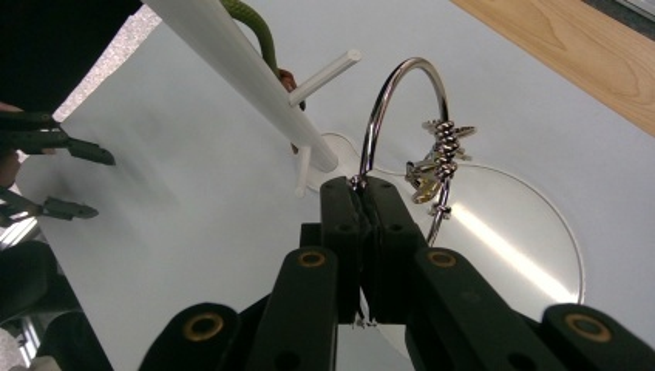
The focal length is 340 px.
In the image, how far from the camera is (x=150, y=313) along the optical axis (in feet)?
1.14

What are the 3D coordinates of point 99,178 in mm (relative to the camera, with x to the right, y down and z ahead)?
(-273, -8, 400)

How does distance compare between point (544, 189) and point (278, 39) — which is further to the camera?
point (278, 39)

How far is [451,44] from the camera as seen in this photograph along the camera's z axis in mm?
320

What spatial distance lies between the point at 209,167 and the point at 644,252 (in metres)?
0.39

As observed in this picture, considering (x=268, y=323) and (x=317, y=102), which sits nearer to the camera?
(x=268, y=323)

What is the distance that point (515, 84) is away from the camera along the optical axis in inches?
11.68

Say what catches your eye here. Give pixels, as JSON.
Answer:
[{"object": "silver key ring", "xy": [402, 116]}, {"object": "beaded charm", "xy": [441, 155]}]

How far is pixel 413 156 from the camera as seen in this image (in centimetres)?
30.6

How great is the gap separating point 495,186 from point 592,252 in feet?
0.28

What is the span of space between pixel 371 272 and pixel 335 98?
27.8 cm

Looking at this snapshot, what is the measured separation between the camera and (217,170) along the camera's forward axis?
1.179ft

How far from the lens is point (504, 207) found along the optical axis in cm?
27.3

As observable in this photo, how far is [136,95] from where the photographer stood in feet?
1.35

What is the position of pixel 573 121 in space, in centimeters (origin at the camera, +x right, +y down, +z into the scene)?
(20.6, -5.3, 27.8)

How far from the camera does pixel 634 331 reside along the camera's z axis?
0.790 feet

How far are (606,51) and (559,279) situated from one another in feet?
0.70

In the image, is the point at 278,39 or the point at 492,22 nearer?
the point at 492,22
